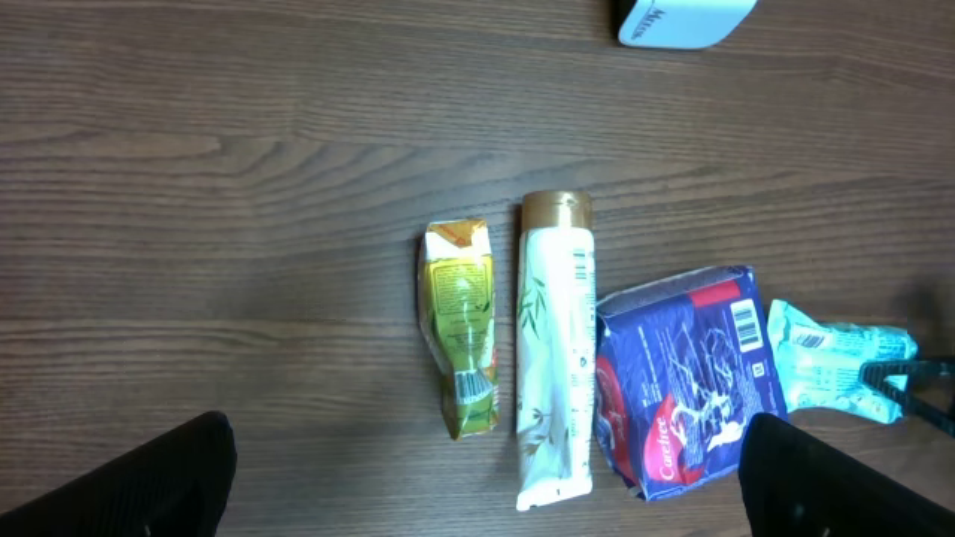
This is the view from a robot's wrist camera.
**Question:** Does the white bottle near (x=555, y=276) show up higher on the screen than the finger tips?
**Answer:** Yes.

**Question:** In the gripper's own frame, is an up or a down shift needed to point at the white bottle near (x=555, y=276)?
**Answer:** Move down.

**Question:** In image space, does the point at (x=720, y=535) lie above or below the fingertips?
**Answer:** In the frame, the point at (x=720, y=535) is below the fingertips.

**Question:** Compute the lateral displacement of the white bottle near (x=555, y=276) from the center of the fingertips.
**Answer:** About 4.9 cm right, I think.

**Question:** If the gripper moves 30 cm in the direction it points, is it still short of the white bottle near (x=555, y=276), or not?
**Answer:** No.

